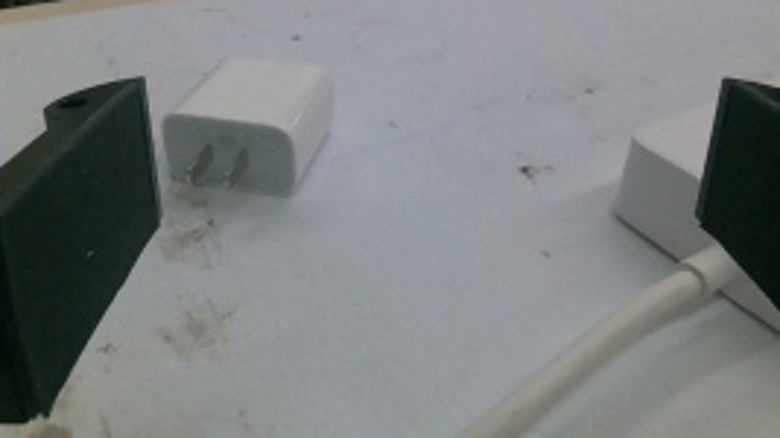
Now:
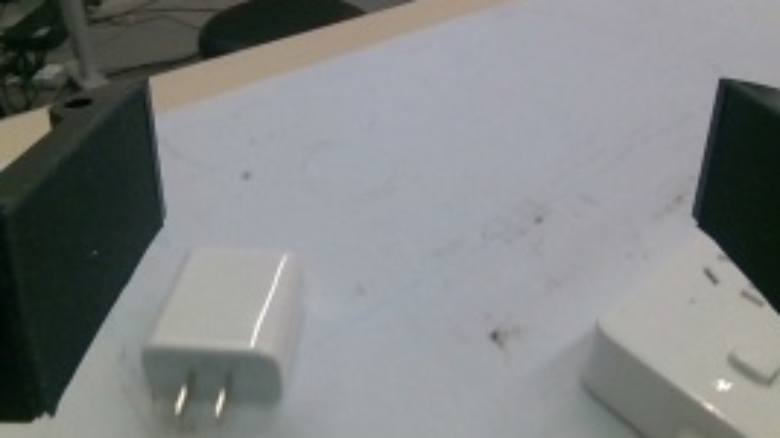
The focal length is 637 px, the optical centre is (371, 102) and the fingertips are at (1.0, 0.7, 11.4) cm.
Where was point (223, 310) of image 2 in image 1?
[248, 98]
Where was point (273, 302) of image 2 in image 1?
[299, 97]
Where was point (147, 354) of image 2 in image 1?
[169, 121]
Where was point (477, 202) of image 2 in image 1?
[527, 73]
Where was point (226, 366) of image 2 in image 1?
[242, 143]
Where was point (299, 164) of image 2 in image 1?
[350, 34]
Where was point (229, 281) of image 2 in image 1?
[258, 81]
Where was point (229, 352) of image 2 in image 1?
[247, 124]
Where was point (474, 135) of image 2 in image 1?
[534, 25]
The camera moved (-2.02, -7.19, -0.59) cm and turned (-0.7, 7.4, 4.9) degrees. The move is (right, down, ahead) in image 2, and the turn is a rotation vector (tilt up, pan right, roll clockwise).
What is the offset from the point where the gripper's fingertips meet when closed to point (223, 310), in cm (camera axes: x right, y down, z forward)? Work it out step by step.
Match in image 1: (248, 98)
Lens distortion: small
With the camera's turn undone = (248, 98) rotated by (0.7, -7.4, -4.9) degrees = (160, 104)
Shift in y = 104 - 310 = -206 px
Pixels from centre = 104 - 102 = 2 px
Depth = (focal length · move down - pixels from centre · move ahead) / shift = (637 · (-7.19) - 2 · (-0.59)) / (-206) = (-4580.03 - (-1.18)) / (-206) = -4578.85 / (-206) = 22.2 cm
Right of the camera = (x - centre x) · depth / focal length = (223 - 371) · 22.2 / 637 = -5.2 cm
Down from the camera = (y - centre y) · depth / focal length = (310 - 102) · 22.2 / 637 = 7.2 cm
Offset = (right, down, depth) - fingertips = (-5.2, 7.2, 22.2) - (1.0, 0.7, 11.4) = (-6.2, 6.5, 10.8) cm
Between the fingers? no
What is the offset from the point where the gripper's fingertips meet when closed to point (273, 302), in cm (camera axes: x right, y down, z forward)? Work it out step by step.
Match in image 1: (299, 97)
Lens distortion: small
With the camera's turn undone = (299, 97) rotated by (0.7, -7.4, -4.9) degrees = (214, 99)
Shift in y = 99 - 302 = -203 px
Pixels from centre = 99 - 102 = -3 px
Depth = (focal length · move down - pixels from centre · move ahead) / shift = (637 · (-7.19) - (-3) · (-0.59)) / (-203) = (-4580.03 - 1.77) / (-203) = -4581.8 / (-203) = 22.6 cm
Right of the camera = (x - centre x) · depth / focal length = (273 - 371) · 22.6 / 637 = -3.5 cm
Down from the camera = (y - centre y) · depth / focal length = (302 - 102) · 22.6 / 637 = 7.1 cm
Offset = (right, down, depth) - fingertips = (-3.5, 7.1, 22.6) - (1.0, 0.7, 11.4) = (-4.5, 6.4, 11.2) cm
Between the fingers? no
